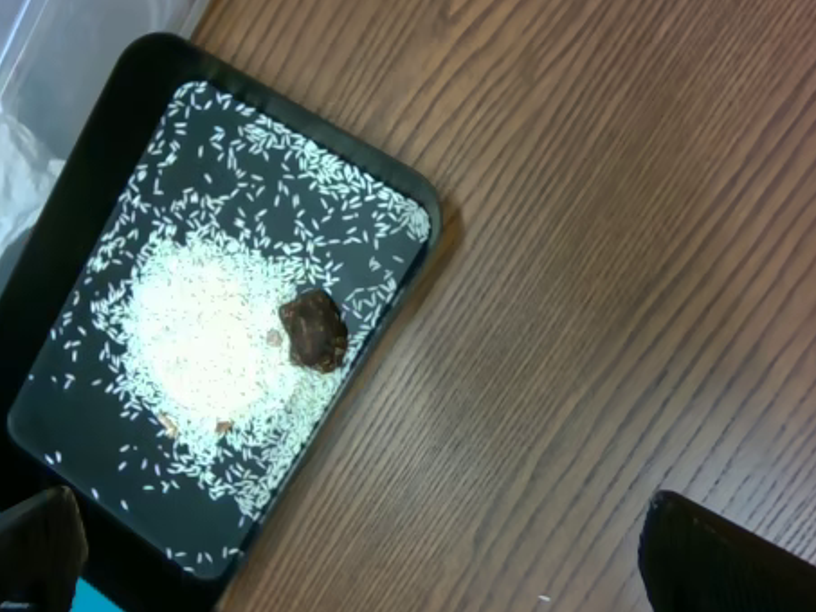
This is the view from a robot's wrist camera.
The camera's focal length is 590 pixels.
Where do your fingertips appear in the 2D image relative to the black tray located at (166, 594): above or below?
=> above
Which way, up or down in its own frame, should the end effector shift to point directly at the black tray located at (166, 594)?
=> down
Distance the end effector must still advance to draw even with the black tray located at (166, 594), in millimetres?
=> 158
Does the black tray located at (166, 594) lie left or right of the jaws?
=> left
